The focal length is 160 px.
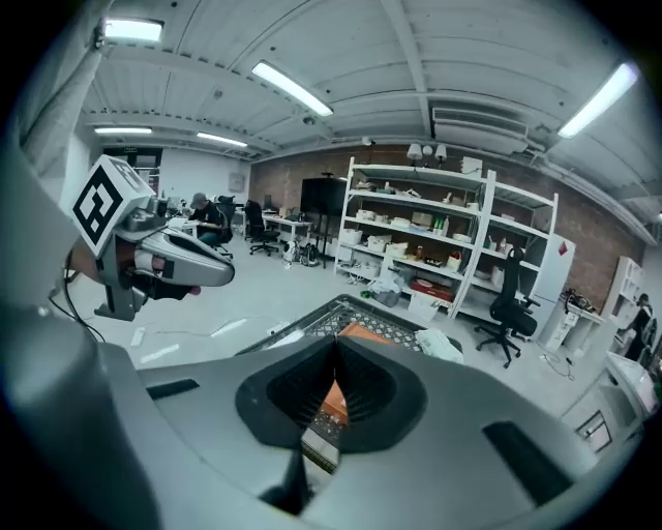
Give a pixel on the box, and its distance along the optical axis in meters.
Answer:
(359,331), 0.469 meters

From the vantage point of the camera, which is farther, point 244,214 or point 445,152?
point 244,214

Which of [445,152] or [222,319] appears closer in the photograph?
[222,319]

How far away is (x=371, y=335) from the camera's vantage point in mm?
454

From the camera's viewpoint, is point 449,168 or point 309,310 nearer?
point 309,310

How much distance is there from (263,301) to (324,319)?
1.329 m

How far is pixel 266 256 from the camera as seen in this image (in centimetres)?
306.3

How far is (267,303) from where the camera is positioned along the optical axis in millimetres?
1645

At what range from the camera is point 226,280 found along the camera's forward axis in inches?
5.80

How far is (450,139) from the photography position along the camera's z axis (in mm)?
1650

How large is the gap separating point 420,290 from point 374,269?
0.742m

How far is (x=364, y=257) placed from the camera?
9.755ft

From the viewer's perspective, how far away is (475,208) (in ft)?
4.794

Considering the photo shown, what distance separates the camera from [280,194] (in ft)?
13.449

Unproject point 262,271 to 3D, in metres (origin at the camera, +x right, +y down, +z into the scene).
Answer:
(-1.200, 0.202, 2.374)

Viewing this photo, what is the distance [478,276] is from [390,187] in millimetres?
1781

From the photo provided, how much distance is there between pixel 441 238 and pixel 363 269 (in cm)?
120.8

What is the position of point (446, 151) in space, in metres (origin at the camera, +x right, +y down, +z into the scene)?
(1.788, -1.749, 1.907)
